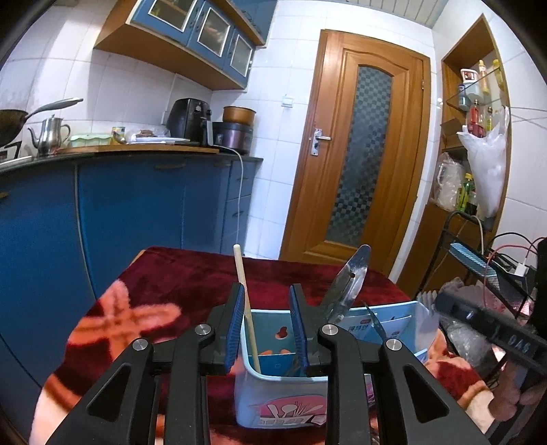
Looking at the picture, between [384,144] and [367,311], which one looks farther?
[384,144]

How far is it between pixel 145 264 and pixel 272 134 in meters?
1.324

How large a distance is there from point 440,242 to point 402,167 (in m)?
0.895

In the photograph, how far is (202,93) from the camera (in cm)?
129.7

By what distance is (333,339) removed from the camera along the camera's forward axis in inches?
2.82

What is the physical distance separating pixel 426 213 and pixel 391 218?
0.879ft

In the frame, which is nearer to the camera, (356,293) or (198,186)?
(356,293)

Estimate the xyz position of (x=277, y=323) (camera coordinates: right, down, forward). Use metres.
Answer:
(0.006, 0.069, 0.154)

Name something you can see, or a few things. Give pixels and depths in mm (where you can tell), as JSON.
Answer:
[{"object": "light blue utensil caddy", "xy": [273, 393], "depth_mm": 101}, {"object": "wooden door", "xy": [359, 147], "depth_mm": 1191}, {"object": "metal utensil", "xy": [348, 284], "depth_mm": 149}, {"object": "wooden chopstick", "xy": [244, 301]}]

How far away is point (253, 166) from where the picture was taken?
1409 mm

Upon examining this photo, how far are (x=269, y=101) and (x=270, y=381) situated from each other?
1.595 m

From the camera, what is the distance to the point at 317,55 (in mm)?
1061

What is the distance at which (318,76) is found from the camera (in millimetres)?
1098

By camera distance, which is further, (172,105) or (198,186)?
(172,105)

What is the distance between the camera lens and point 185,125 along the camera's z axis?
3.019ft

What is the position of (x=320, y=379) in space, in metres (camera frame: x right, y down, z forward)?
(0.029, 0.083, 0.097)

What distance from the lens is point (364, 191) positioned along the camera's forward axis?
1275 millimetres

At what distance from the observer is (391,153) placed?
45.26 inches
